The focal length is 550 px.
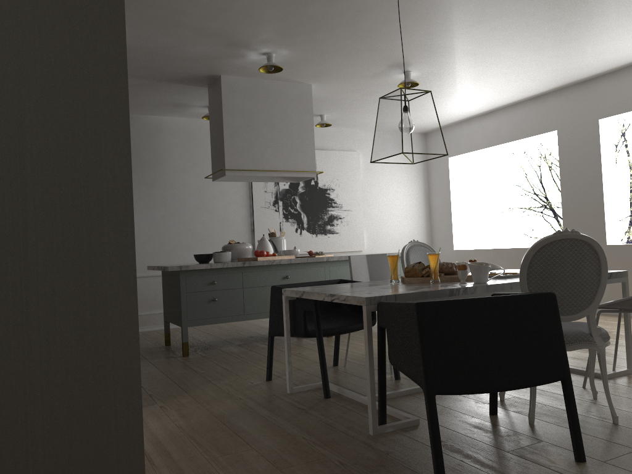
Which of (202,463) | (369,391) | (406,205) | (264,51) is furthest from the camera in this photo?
(406,205)

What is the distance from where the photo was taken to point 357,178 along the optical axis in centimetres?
726

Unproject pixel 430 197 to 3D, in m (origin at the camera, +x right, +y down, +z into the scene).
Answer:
(1.64, -0.56, 7.83)

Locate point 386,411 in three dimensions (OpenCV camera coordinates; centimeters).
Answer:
(34, 83, 259)

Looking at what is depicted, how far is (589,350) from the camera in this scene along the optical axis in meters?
2.66

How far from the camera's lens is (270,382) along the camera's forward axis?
3332mm

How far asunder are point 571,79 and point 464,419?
435 cm

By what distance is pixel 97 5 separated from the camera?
2.37 feet

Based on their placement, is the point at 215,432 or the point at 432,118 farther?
the point at 432,118

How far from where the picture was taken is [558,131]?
19.4 ft

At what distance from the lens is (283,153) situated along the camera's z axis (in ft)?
16.6

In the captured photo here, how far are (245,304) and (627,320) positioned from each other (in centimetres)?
277

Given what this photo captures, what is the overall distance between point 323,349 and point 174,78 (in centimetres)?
306

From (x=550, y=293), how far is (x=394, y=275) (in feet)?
3.61

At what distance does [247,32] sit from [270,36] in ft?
0.61

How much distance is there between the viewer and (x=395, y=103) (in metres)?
2.93

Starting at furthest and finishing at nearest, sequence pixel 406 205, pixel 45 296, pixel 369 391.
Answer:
pixel 406 205 > pixel 369 391 > pixel 45 296

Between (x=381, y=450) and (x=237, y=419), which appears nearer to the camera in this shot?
(x=381, y=450)

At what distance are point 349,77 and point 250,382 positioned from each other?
9.95ft

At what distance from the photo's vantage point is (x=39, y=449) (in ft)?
2.19

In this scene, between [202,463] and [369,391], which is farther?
[369,391]

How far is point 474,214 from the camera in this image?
7634 millimetres

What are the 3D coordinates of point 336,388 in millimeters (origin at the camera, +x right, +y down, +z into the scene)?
(111, 837, 3025)
